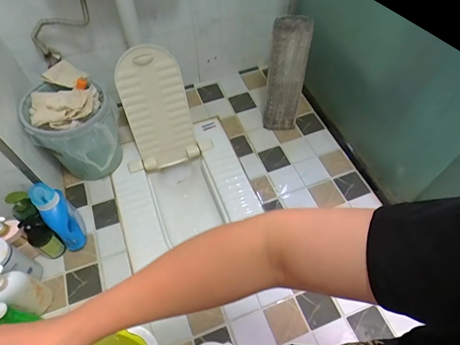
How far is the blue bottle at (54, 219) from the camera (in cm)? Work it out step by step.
Opposite edges: (33, 184), (85, 245)
True size: about 22.6 cm
Apparent size = sqrt((85 - 33)^2 + (245 - 184)^2) = 80 px
Focal length: about 320 px
Distance = focal length * true size / apparent size = 320 * 22.6 / 80 = 90.4 cm
